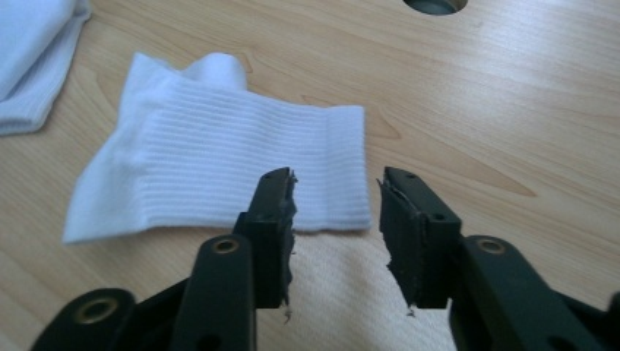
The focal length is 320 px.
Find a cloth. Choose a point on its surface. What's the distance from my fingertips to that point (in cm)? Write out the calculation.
Where the fingertips would meet: pixel (334, 193), depth ≈ 11.2 cm
Cloth: pixel (205, 135), depth ≈ 15.2 cm
Forward = object depth - fingertip depth = 15.2 - 11.2 = 4.0 cm
Right of the fingertips ≈ -5.9 cm
Down from the fingertips ≈ -2.6 cm
Straight-line distance = √(forward² + right² + down²) = √(4.0² + (-5.9)² + (-2.6)²) = 7.6 cm
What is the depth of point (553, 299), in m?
0.05
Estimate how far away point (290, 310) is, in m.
0.13
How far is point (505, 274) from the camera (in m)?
0.06
